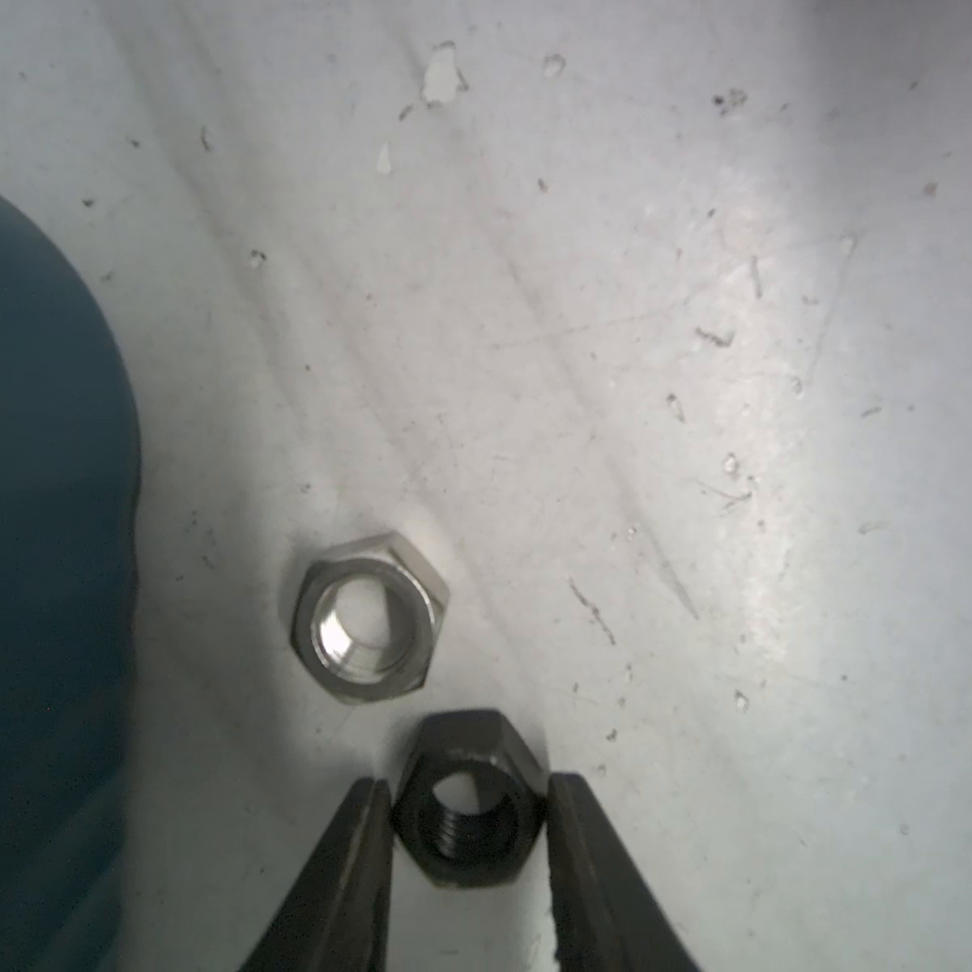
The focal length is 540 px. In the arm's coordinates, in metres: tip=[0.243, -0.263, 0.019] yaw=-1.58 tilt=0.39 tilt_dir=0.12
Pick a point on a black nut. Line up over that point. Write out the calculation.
Black nut: pixel (466, 813)
Spot straight below the gripper: (447, 793)
Offset right in the image: about 0.003 m
Offset up in the image: about -0.005 m
Image right, in the arm's axes = (cos(yaw), sin(yaw)) = (cos(-1.58), sin(-1.58)) = (-0.009, -1.000)
Image up, in the arm's axes = (-sin(yaw), cos(yaw)) = (1.000, -0.009)
Move = offset right * image right + offset up * image up = 0.003 * (-0.009, -1.000) + (-0.005) * (1.000, -0.009) = (-0.005, -0.003) m
Goal = tip + move = (0.243, -0.263) + (-0.005, -0.003) = (0.238, -0.266) m
Distance to move = sqrt((-0.005)^2 + (-0.003)^2) = 0.006 m
Lined up before moving (within 0.02 m)? 0.006 < 0.02, so yes
